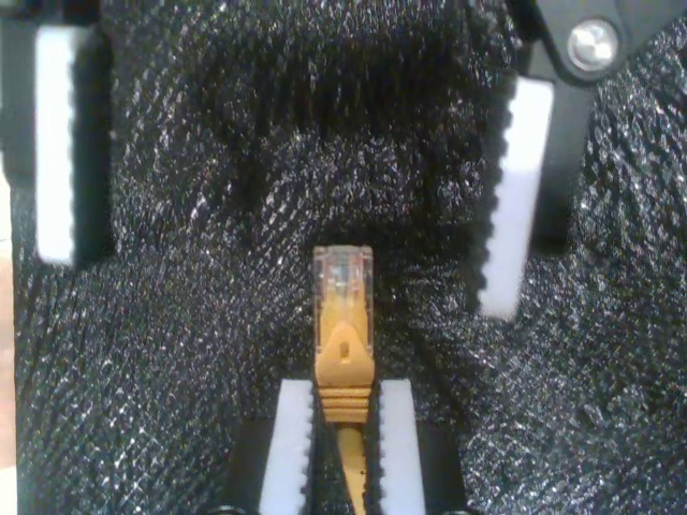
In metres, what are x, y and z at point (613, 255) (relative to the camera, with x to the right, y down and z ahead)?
(0.153, 0.001, 0.384)

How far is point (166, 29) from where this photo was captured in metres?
0.422

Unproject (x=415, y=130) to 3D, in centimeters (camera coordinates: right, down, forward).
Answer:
(4.0, -7.6, 40.1)

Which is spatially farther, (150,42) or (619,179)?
(150,42)

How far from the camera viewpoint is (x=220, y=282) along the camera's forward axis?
403 mm

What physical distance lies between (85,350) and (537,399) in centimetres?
27.4

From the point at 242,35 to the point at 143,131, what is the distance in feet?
0.286

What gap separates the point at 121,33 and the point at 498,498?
1.205 ft

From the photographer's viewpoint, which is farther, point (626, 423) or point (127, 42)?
point (127, 42)

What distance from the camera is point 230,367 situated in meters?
0.396

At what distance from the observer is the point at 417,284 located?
39.2cm

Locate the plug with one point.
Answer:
(342, 311)

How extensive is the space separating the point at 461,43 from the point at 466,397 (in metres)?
0.213

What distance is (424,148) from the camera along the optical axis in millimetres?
400

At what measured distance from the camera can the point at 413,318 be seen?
0.390 meters

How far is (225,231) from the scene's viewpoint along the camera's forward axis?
40.6 centimetres

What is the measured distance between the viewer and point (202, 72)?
16.42 inches
